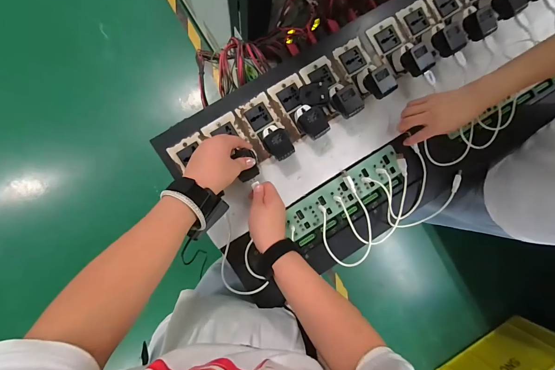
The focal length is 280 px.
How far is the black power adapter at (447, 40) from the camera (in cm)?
49.7
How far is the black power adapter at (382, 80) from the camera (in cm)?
48.4
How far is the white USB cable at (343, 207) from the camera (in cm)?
50.5
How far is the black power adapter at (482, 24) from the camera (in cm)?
50.3
